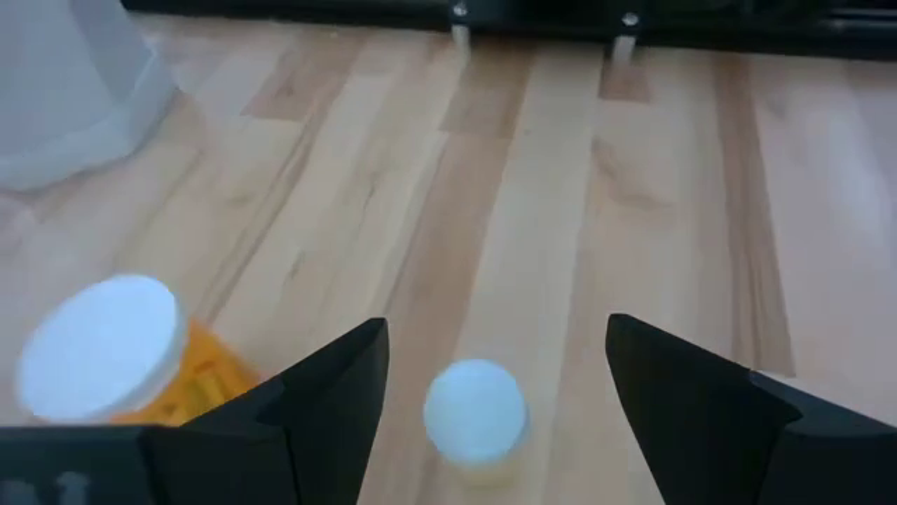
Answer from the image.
- Suppose the narrow white-capped bottle at (475,410) stays put and the wider amber bottle at (105,354) gets nudged away from it. Seen from the camera, does the wider amber bottle at (105,354) slide right or left?
- Left
- If the wider amber bottle at (105,354) were shoved straight away from the narrow white-capped bottle at (475,410), which way would it slide in the camera's view, right or left?
- Left
